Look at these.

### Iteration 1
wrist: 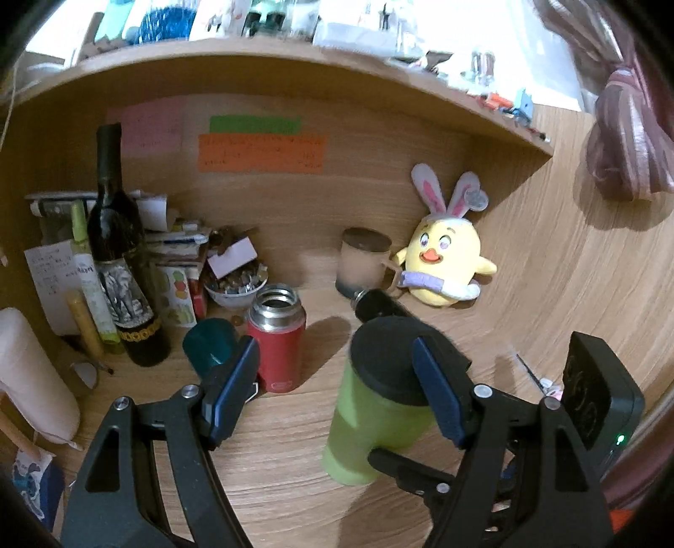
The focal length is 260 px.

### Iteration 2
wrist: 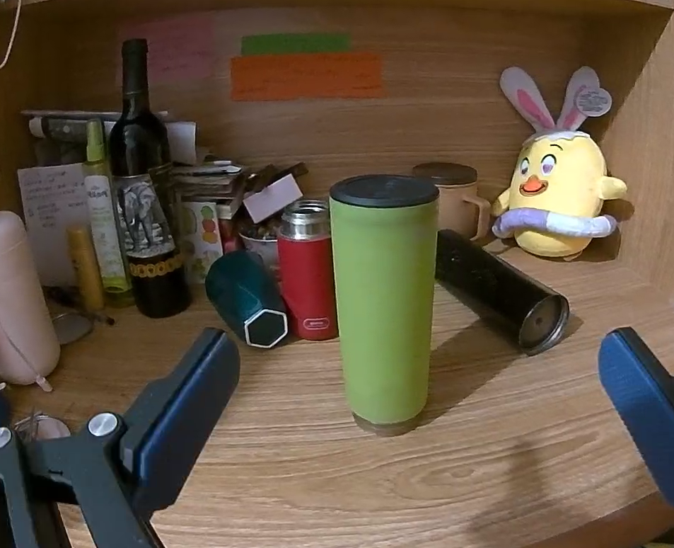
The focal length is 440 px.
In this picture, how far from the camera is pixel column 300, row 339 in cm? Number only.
43.4

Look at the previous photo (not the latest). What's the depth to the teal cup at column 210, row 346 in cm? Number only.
25.2

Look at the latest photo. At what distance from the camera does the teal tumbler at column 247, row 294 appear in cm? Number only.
40.6

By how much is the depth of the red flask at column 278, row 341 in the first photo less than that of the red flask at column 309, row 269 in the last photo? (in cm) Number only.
15.6

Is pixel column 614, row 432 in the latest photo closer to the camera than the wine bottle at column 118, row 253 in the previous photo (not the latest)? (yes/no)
No.

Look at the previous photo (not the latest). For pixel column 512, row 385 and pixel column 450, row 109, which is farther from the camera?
pixel column 512, row 385

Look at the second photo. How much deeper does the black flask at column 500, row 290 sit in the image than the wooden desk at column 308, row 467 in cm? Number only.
12.1

